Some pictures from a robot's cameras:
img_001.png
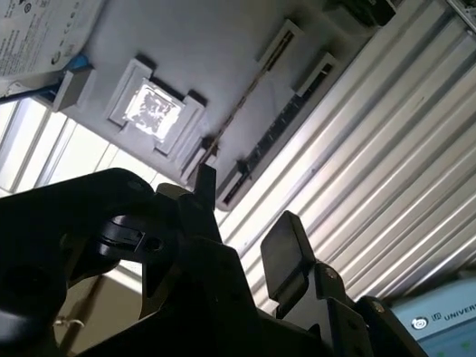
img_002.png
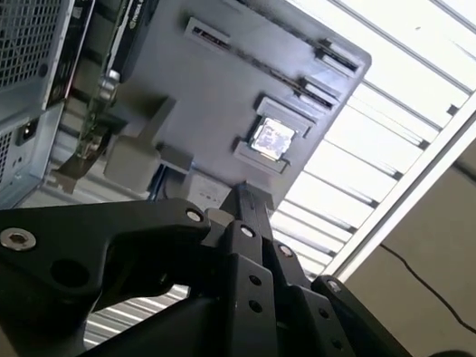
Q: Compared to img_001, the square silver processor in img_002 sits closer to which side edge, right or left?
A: right
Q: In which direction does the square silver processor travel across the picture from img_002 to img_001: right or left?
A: left
